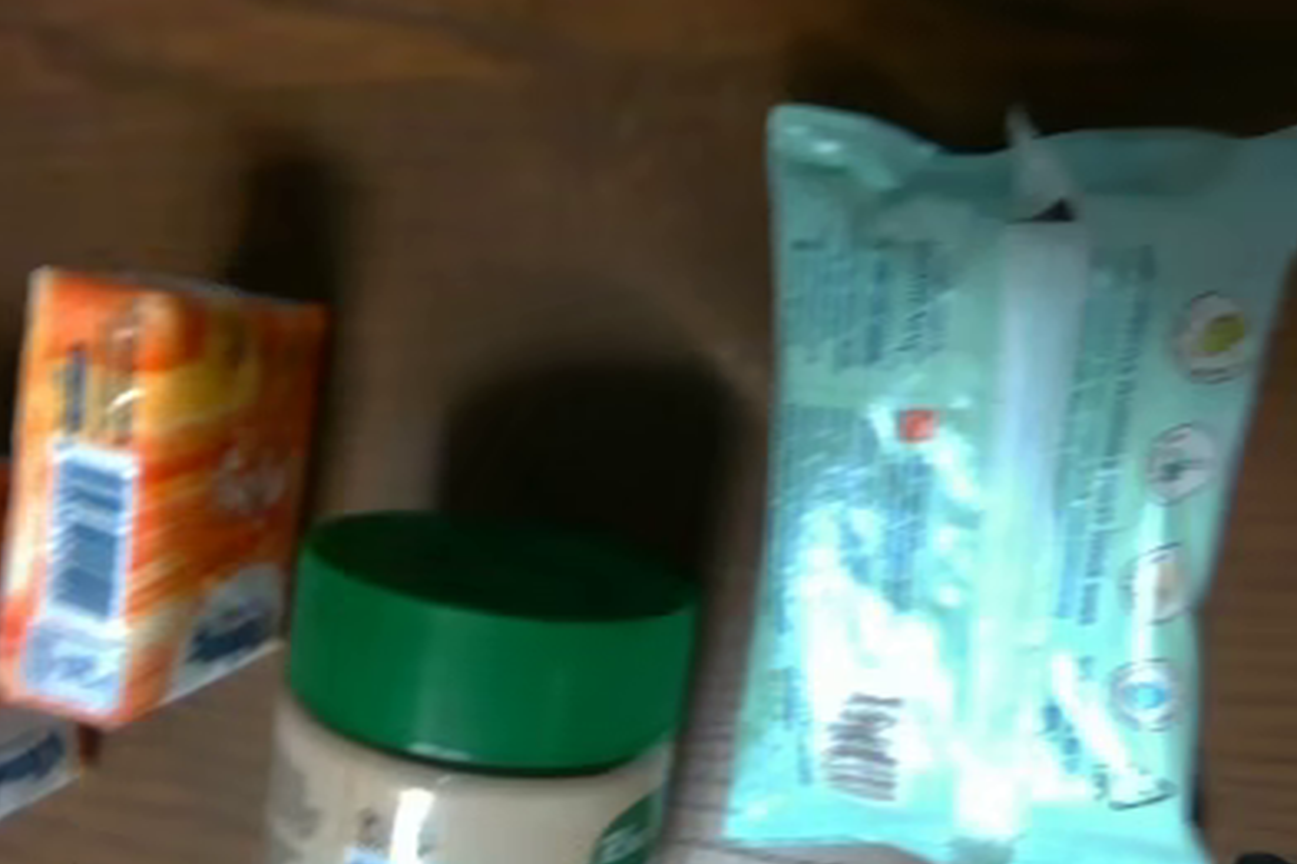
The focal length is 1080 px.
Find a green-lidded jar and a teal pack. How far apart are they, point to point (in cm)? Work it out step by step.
Green-lidded jar: at (488, 660), depth ~ 15.1 cm
Teal pack: at (1033, 289), depth ~ 15.9 cm
Gap in the image plane ~ 9.7 cm
Depth gap = 15.9 - 15.1 = 0.8 cm
Total distance = sqrt(gap in the image plane**2 + depth gap**2) = sqrt(9.7**2 + 0.8**2) = 9.7 cm
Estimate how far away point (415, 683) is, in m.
0.152
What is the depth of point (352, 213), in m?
0.209
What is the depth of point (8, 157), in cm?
22.3
